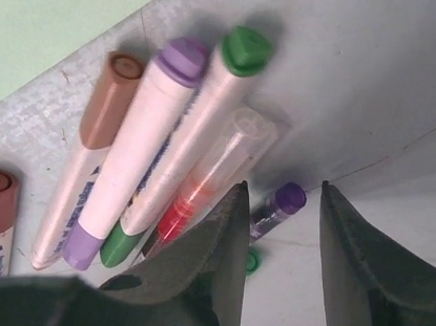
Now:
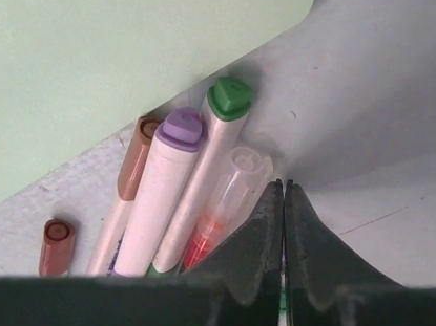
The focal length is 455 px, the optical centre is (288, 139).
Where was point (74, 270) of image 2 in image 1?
[20, 228]
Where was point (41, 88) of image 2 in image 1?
out of view
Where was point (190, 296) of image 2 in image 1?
on the gripper
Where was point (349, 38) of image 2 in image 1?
out of view
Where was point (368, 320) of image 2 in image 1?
on the gripper
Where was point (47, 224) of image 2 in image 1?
out of view
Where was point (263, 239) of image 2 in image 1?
on the gripper
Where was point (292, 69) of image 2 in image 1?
out of view
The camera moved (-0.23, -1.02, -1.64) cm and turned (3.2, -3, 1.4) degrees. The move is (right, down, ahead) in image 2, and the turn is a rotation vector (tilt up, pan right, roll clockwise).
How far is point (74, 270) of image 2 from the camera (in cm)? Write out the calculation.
Same point in image 1: (20, 228)
Lens distortion: small
Without the rotation = (20, 228) rotated by (-3.2, 3, -1.4) degrees = (51, 258)
Disparity in x = 51 - 74 = -23 px
Pixels from centre = 51 - 288 = -237 px
Depth = (focal length * move right - pixels from centre * move ahead) / disparity = (455 * (-0.23) - (-237) * (-1.64)) / (-23) = (-104.65 - 388.68) / (-23) = -493.33 / (-23) = 21.4 cm
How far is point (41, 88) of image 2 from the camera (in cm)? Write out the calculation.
Same point in image 1: out of view, so can't triangulate
Estimated depth ~ 14.1 cm
